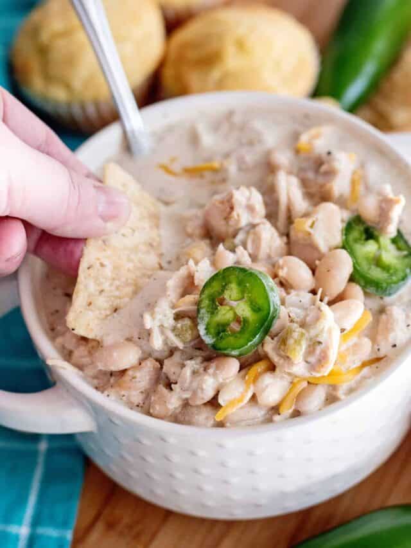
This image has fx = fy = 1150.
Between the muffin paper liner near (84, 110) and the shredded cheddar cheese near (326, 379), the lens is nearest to the shredded cheddar cheese.
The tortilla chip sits 369mm from the camera.
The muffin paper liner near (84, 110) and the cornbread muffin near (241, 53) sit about 75mm from each other.
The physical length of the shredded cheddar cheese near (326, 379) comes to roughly 34mm.
